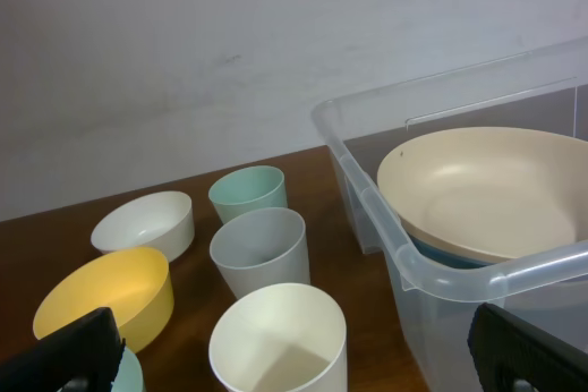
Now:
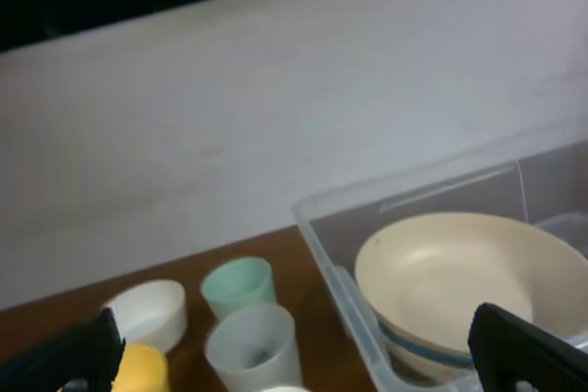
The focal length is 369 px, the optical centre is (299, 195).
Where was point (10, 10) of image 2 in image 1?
out of view
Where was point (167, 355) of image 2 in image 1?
[170, 262]
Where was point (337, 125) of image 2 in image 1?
[366, 36]
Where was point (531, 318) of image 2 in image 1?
[574, 238]
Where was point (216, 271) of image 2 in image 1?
[225, 176]
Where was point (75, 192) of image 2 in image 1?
[82, 97]
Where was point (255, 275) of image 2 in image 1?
[266, 181]
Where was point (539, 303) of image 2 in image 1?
[583, 224]
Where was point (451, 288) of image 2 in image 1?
[482, 207]
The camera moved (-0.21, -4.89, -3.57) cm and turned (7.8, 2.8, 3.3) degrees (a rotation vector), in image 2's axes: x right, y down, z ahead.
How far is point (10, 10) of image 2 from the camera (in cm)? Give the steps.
In image 1: out of view, so can't triangulate
Depth by eye ~ 49.5 cm
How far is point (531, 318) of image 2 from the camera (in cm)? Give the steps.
In image 1: (574, 238)
Lens distortion: small
Corrected for the turn = (574, 238) rotated by (-7.8, -2.8, -3.3) degrees = (556, 272)
Disparity in y = 272 - 318 = -46 px
Pixels from centre = 272 - 195 = 77 px
Depth = (focal length * move down - pixels from centre * move ahead) / disparity = (369 * (-4.89) - 77 * (-3.57)) / (-46) = (-1804.41 - (-274.89)) / (-46) = -1529.52 / (-46) = 33.3 cm
